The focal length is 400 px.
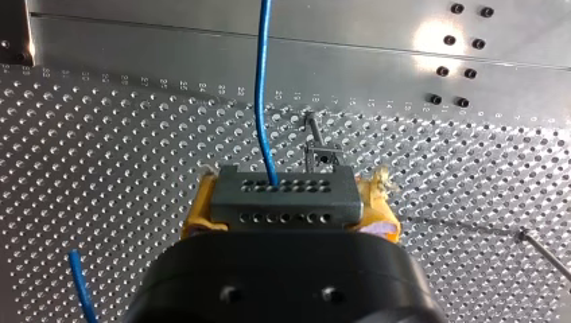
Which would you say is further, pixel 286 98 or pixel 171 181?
pixel 171 181

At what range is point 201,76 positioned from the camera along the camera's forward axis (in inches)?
16.61

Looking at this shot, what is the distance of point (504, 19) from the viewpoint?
40.4 cm

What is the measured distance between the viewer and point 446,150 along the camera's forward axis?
0.457m

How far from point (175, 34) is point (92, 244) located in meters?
0.276

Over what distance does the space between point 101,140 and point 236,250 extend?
0.415m

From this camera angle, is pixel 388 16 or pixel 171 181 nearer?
pixel 388 16

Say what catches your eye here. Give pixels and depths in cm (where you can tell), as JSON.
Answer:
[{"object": "clip post", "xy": [322, 156], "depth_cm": 34.0}, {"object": "blue cable", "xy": [261, 86]}, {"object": "dark grey connector", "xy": [283, 185], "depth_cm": 12.4}]

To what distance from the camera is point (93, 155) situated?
17.95 inches

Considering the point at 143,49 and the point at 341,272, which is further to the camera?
the point at 143,49

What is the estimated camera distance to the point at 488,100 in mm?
436

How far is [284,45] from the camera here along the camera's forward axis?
0.411 metres

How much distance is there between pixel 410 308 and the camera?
74mm

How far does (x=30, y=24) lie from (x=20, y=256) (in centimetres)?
28.2

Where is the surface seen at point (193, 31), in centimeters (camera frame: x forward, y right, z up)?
(40.6, -9.4, 14.1)

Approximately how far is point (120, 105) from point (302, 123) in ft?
0.639

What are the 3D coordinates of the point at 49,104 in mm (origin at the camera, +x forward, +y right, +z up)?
(432, -252, 73)

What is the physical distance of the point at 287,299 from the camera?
7.4 centimetres
